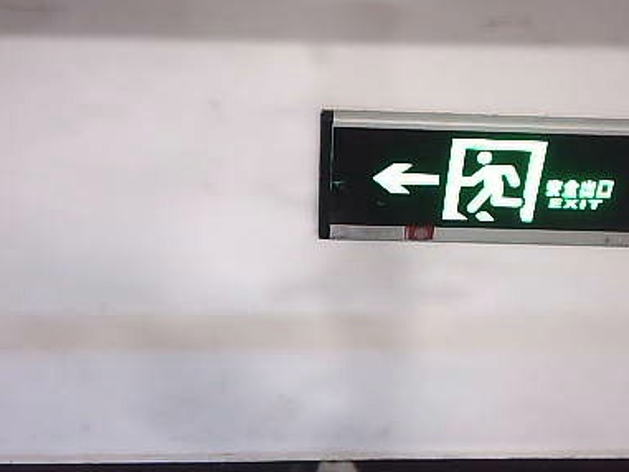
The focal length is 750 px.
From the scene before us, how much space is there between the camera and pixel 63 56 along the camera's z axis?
2.356 ft

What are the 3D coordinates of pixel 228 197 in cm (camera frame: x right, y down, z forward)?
(-9.2, -4.2, 81.6)

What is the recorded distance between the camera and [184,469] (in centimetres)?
110.6

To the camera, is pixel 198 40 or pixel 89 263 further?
pixel 89 263

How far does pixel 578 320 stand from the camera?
3.018 ft

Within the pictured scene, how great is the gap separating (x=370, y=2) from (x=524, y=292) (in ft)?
1.345

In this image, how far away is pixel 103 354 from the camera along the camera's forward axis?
969 mm

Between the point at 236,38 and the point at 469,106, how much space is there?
0.238m

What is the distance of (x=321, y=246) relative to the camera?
856 millimetres

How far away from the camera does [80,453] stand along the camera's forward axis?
3.599 ft

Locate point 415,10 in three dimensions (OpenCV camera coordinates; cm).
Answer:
(9.3, -20.8, 67.9)

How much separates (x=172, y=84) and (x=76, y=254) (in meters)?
0.249

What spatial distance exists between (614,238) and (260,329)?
1.429 ft

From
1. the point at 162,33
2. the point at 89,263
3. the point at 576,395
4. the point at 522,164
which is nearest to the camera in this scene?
the point at 162,33

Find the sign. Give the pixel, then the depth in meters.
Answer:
(496, 182), 0.791 meters

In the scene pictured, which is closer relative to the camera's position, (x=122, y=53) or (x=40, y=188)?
(x=122, y=53)

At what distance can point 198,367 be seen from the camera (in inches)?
38.69

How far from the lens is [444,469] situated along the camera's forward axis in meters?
1.108
